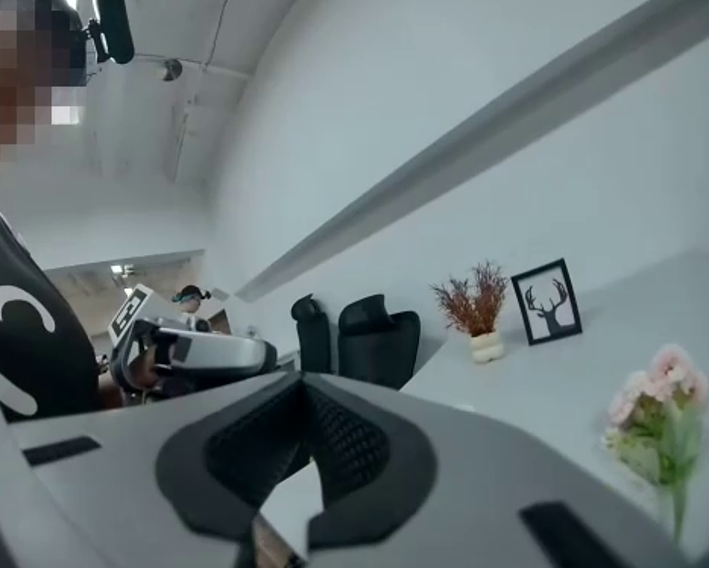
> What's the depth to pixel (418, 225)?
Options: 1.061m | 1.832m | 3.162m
1.061m
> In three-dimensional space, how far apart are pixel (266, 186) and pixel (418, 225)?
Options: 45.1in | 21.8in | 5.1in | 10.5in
45.1in
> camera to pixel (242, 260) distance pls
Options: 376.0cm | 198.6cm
198.6cm
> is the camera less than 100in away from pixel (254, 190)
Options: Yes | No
Yes
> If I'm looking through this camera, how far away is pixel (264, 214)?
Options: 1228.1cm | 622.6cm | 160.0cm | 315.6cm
160.0cm
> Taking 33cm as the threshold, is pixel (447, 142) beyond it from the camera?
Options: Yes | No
Yes
